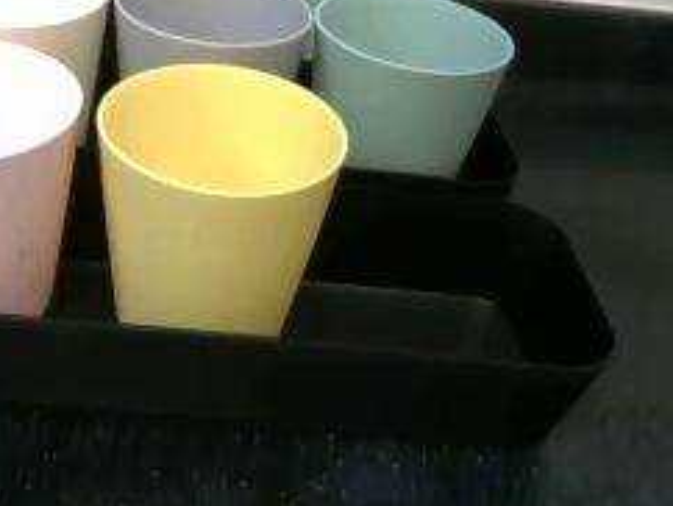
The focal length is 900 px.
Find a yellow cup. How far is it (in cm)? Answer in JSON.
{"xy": [218, 134], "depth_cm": 30.3}
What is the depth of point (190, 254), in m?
0.255
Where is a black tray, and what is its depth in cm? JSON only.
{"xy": [440, 368], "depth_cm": 26.4}
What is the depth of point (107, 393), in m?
0.277
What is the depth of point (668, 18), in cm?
49.3
